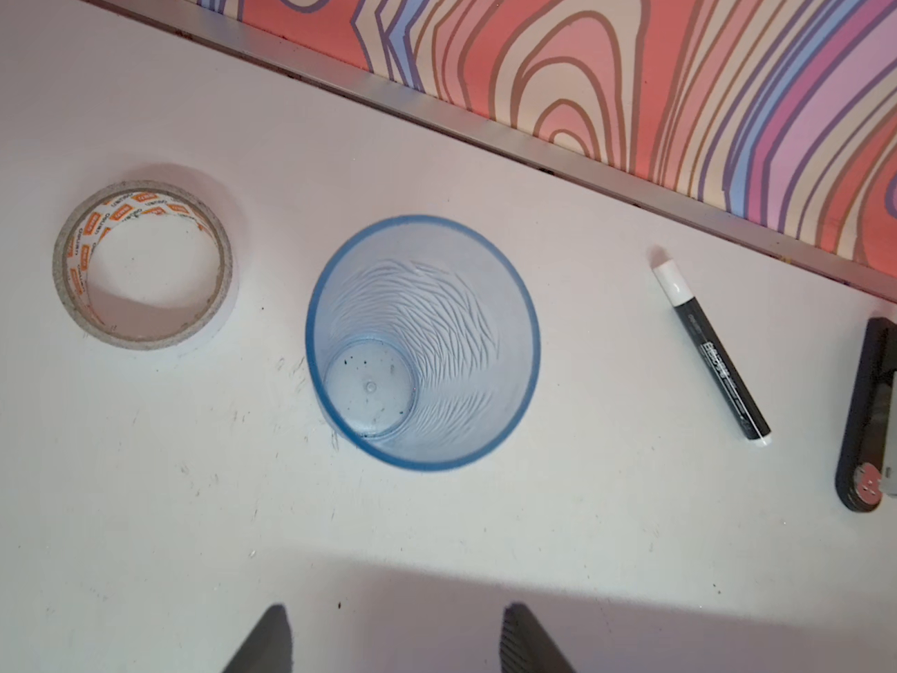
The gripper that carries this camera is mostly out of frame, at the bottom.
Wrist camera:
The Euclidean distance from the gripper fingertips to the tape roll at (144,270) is 25.7cm.
